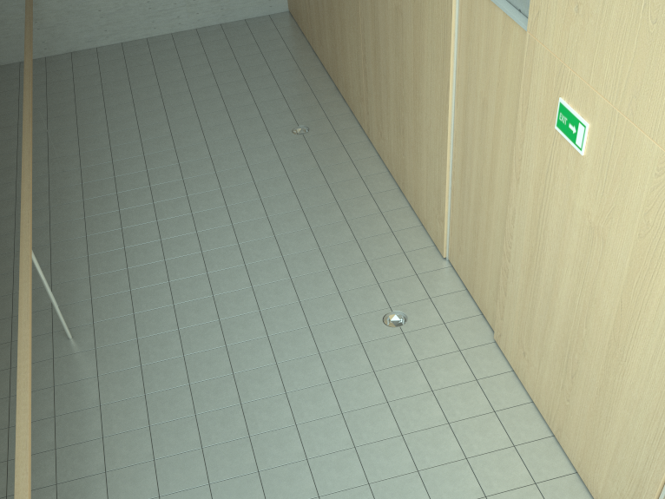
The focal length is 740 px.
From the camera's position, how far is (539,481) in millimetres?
4299

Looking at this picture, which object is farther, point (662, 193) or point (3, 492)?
point (3, 492)

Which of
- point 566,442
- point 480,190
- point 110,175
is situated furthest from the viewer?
point 110,175

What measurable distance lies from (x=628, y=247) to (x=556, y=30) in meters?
1.12

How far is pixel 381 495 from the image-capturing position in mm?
4305

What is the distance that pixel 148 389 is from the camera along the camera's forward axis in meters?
5.28

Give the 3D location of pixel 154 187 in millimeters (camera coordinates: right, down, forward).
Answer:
(-1707, -549, 7632)

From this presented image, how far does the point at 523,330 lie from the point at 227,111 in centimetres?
502

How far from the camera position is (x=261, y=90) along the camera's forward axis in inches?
362

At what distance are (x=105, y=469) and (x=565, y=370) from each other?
9.76 ft

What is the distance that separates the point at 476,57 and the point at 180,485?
322 cm

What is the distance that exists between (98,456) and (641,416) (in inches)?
133

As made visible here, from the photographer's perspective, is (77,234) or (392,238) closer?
(392,238)

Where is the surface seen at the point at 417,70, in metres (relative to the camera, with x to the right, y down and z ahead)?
(0.63, -1.26, 6.16)

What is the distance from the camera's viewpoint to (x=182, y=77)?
9.67 metres

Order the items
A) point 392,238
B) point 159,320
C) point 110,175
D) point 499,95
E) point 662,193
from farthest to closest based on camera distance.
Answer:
1. point 110,175
2. point 392,238
3. point 159,320
4. point 499,95
5. point 662,193

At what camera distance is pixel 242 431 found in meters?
4.86

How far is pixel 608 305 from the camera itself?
3.75 meters

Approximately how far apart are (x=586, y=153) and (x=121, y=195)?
195 inches

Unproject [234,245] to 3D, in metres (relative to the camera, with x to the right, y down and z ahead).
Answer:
(-0.84, -0.02, 6.71)

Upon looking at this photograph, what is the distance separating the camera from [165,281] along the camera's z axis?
635 centimetres

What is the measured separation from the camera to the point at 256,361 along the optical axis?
17.8 ft

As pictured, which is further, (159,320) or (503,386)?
(159,320)
